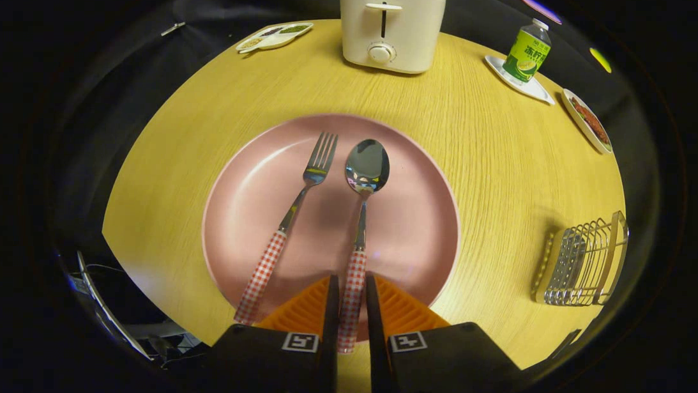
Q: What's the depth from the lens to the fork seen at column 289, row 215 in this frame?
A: 16.3 centimeters.
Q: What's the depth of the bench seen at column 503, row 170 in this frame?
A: 18.1 centimeters.
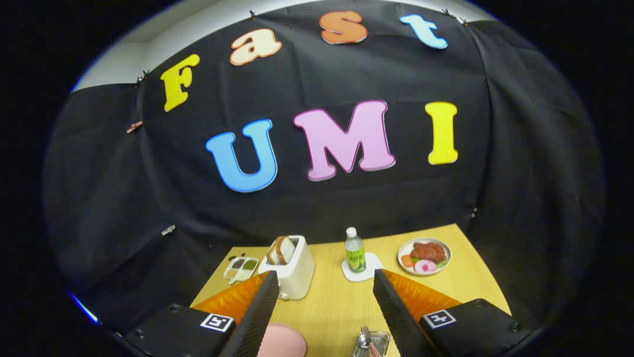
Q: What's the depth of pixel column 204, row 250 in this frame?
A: 100.6 centimeters.
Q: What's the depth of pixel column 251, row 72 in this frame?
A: 67.9 centimeters.
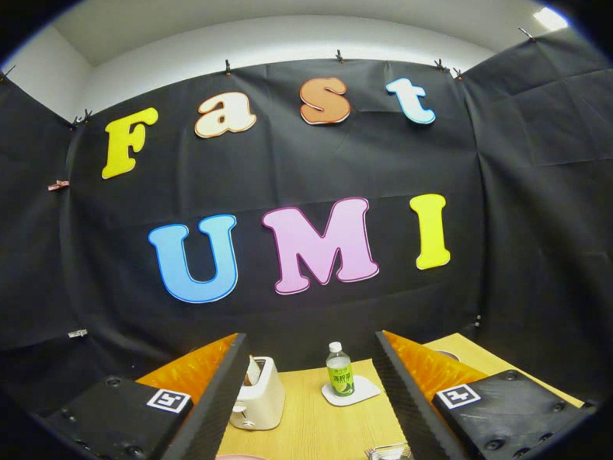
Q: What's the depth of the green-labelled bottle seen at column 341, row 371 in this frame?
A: 52.7 centimeters.
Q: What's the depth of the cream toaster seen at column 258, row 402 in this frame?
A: 41.8 centimeters.
